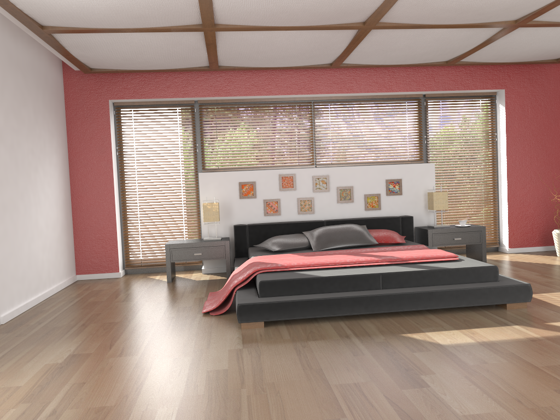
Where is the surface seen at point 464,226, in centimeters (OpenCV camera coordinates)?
(216, 19, 568)

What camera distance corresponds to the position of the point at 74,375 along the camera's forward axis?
2.67 meters

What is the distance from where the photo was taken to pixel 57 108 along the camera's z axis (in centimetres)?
539

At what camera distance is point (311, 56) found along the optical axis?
5.04 m

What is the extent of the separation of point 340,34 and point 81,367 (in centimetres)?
349

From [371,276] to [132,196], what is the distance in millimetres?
3468

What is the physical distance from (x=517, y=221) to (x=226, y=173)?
3.78 meters

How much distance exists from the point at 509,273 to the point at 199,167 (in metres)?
3.71

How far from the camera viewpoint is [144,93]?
572cm

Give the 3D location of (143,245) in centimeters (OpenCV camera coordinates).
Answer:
(-168, 43, 597)

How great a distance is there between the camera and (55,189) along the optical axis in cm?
520

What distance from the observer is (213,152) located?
6070 mm

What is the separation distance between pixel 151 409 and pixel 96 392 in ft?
1.30

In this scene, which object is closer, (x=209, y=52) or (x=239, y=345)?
(x=239, y=345)

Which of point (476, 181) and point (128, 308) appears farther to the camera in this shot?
point (476, 181)

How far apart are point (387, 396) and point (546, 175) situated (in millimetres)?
5177

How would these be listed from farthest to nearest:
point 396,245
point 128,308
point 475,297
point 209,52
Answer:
point 396,245
point 209,52
point 128,308
point 475,297

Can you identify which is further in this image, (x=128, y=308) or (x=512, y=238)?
(x=512, y=238)

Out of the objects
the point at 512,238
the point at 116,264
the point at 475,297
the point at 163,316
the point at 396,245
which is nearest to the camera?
the point at 475,297

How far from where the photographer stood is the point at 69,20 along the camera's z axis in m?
3.78

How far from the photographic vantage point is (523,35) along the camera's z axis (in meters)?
4.76

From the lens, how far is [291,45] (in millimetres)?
4618

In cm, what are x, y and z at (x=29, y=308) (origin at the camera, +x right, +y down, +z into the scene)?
(-225, 88, 434)
